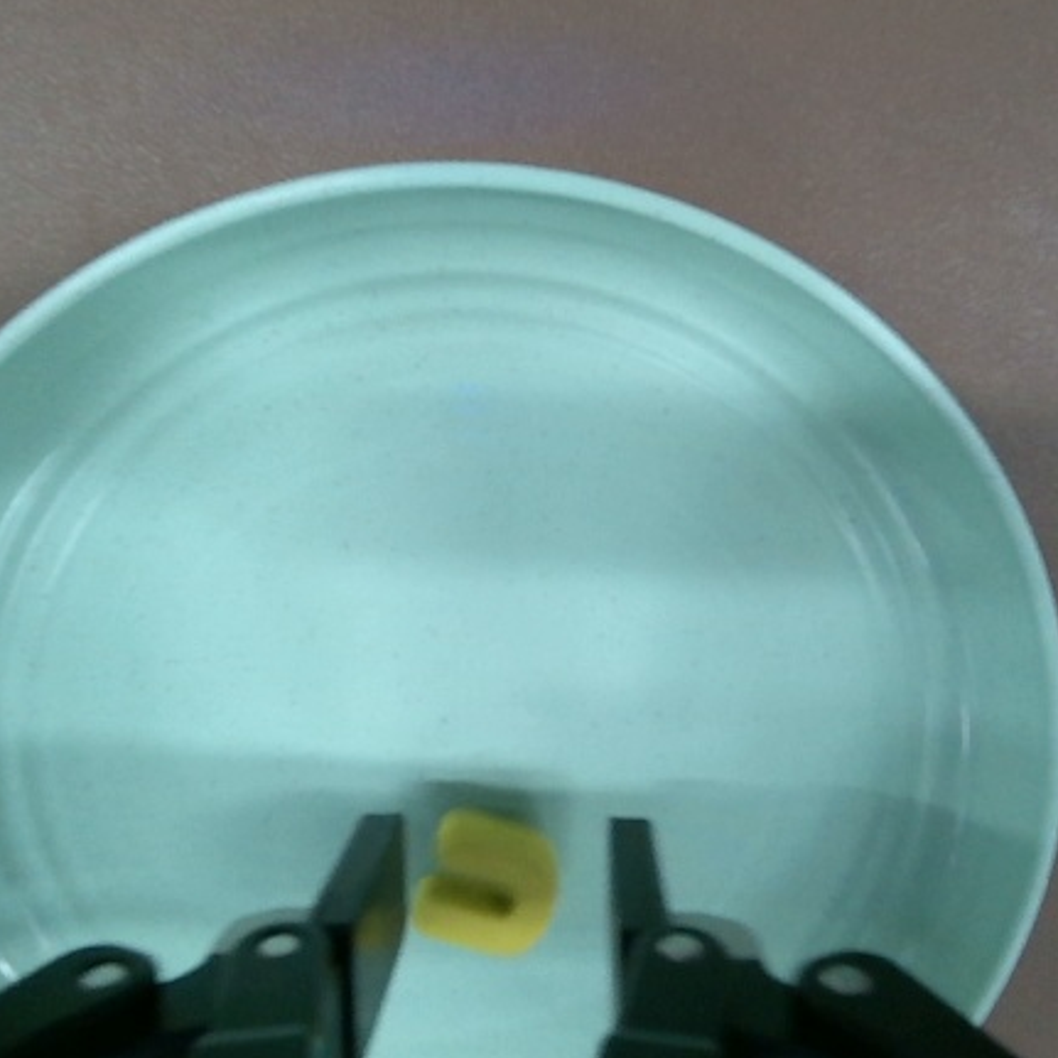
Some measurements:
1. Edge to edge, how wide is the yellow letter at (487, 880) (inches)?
0.8
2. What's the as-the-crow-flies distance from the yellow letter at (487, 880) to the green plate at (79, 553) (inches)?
3.5
